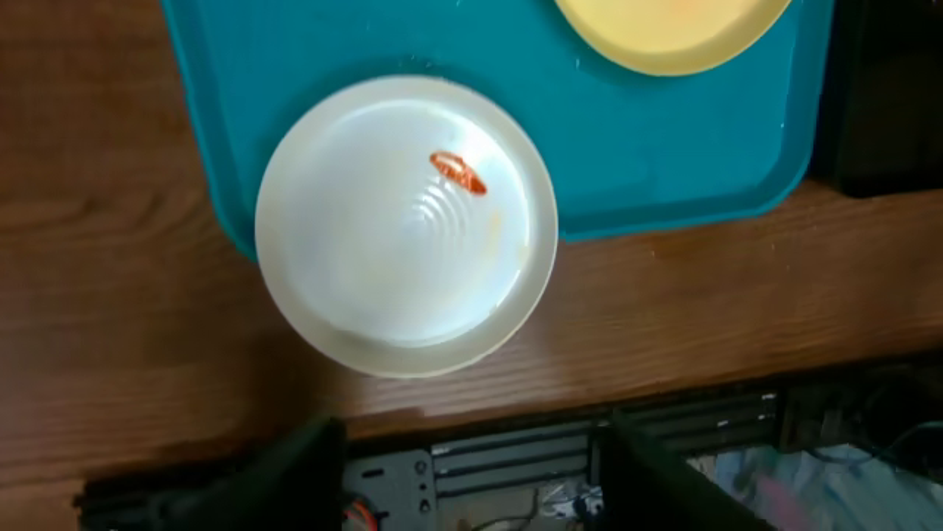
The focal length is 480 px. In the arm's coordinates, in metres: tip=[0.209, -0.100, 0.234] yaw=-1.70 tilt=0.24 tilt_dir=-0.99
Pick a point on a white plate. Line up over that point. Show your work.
White plate: at (405, 221)
Where the gripper would land: (408, 212)
Error right in the picture ≈ -0.002 m
Error up in the picture ≈ -0.006 m
Picture right, in the arm's axes = (cos(yaw), sin(yaw)) = (cos(-1.70), sin(-1.70)) = (-0.129, -0.992)
Picture up, in the arm's axes = (-sin(yaw), cos(yaw)) = (0.992, -0.129)
Move = error right × picture right + error up × picture up = -0.002 × (-0.129, -0.992) + (-0.006) × (0.992, -0.129) = (-0.006, 0.003) m
Goal = tip + move = (0.209, -0.100) + (-0.006, 0.003) = (0.203, -0.097) m
Length of the move = √((-0.006)² + 0.003²) = 0.007 m
Lined up before the move (within 0.02 m)? 0.007 < 0.02, so yes
